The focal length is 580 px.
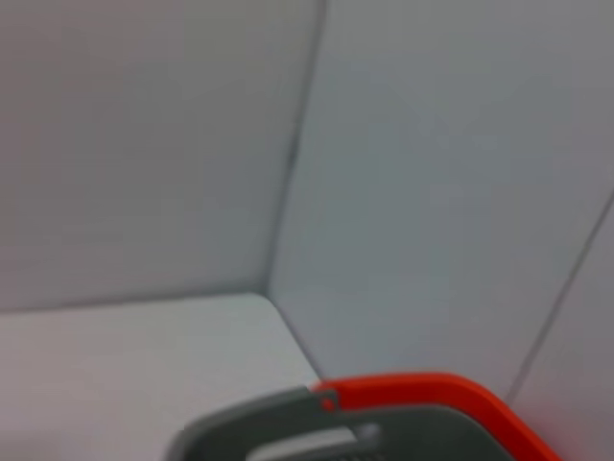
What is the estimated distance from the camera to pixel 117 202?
0.641 metres

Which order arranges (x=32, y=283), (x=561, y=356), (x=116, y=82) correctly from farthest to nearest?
1. (x=32, y=283)
2. (x=116, y=82)
3. (x=561, y=356)

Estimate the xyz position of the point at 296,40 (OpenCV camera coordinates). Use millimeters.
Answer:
(-17, -205, 620)

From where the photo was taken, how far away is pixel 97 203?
632 millimetres

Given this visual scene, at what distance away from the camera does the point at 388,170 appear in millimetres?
548

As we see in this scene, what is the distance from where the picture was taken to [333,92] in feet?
2.007

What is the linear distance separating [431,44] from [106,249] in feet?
1.383

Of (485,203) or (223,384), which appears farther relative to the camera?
(223,384)

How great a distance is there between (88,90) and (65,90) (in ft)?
0.066

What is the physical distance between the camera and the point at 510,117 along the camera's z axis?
427 mm

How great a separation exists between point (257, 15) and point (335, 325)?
0.337 metres

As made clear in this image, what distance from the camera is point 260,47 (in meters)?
0.606

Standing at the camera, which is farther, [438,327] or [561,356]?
[438,327]

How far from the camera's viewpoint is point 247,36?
59.4cm

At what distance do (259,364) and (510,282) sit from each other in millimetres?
330

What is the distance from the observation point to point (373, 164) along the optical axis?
566 millimetres

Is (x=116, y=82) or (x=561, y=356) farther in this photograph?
(x=116, y=82)

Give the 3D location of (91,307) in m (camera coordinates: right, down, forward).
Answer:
(-0.259, 0.087, 0.685)

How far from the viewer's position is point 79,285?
0.686 metres

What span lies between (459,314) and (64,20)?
0.426 meters

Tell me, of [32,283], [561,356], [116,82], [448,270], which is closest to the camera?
[561,356]

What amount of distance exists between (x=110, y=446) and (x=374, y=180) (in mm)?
348

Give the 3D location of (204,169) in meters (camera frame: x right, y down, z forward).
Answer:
(-0.123, -0.073, 0.662)
